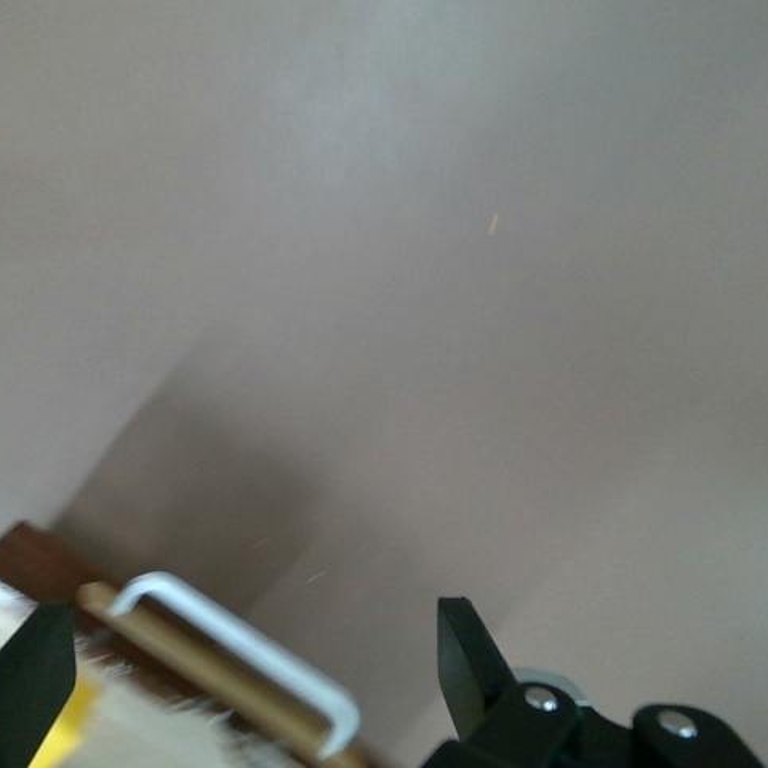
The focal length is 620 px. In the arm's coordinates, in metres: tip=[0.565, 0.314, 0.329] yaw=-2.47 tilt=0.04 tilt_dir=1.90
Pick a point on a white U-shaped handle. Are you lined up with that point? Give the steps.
White U-shaped handle: pixel (319, 692)
Where the gripper would land: (285, 396)
Gap right in the picture ≈ 0.022 m
Gap up in the picture ≈ -0.159 m
Picture right, in the arm's axes = (cos(yaw), sin(yaw)) = (cos(-2.47), sin(-2.47)) = (-0.783, -0.622)
Picture up, in the arm's axes = (-sin(yaw), cos(yaw)) = (0.622, -0.783)
Move = gap right × picture right + gap up × picture up = 0.022 × (-0.783, -0.622) + (-0.159) × (0.622, -0.783) = (-0.116, 0.111) m
Goal = tip + move = (0.565, 0.314) + (-0.116, 0.111) = (0.449, 0.425) m
Distance to move = √((-0.116)² + 0.111²) = 0.161 m
Lined up (within 0.02 m)? 0.161 ≥ 0.02, so no
